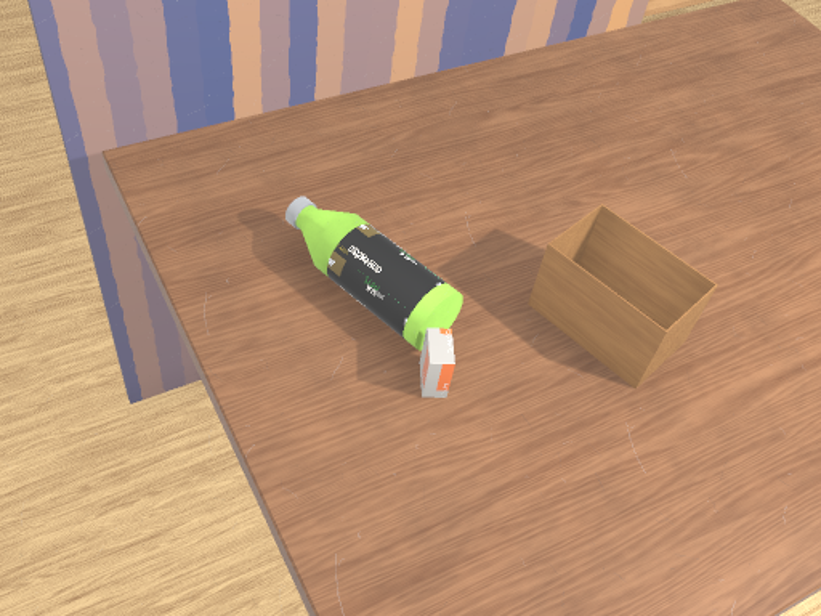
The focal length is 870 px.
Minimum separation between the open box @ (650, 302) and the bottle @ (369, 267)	78 mm
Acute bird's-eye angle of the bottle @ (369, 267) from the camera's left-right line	43 degrees
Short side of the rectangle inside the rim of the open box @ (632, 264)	80 mm
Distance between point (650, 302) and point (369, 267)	280 mm
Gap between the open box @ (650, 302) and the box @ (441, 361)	116 mm
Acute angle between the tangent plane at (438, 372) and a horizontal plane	90 degrees
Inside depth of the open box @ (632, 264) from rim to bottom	85 mm
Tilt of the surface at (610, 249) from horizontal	90 degrees
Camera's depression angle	50 degrees
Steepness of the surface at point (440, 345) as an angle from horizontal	0 degrees
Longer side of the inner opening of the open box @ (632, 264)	129 mm
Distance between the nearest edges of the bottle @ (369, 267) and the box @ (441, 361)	5 mm
